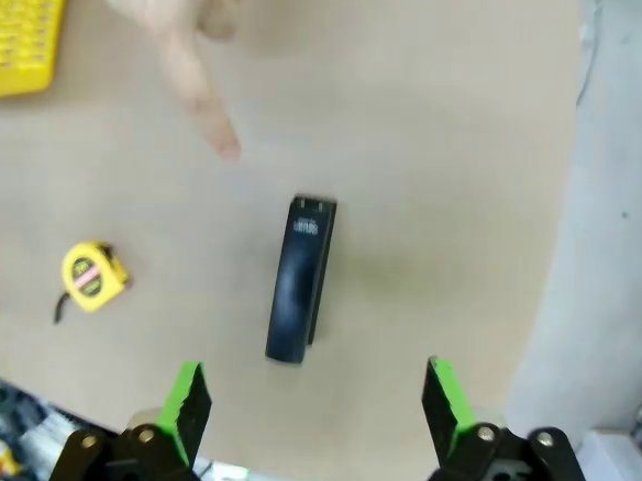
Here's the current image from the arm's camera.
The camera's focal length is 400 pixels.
Prompt: Guess how far the tape measure at (95, 276) is from the lens.
[A] 5.9 centimetres
[B] 18.1 centimetres
[C] 31.5 centimetres
[D] 10.4 centimetres
Response: [C]

Prompt: Is the surface at (588, 270) set back farther from the camera than the stapler at (299, 280)?
[A] Yes
[B] No
Response: [A]

Prompt: Say the depth of the surface at (311, 377).
[A] 33.5 centimetres
[B] 64.9 centimetres
[C] 17.3 centimetres
[D] 125.7 centimetres
Response: [A]

Prompt: What is the depth value of the surface at (216, 460)?
[A] 37.5 centimetres
[B] 56.0 centimetres
Response: [A]

Prompt: Is the surface at (39, 203) nearer the camera than the surface at (220, 478) is?
[A] Yes
[B] No
Response: [A]

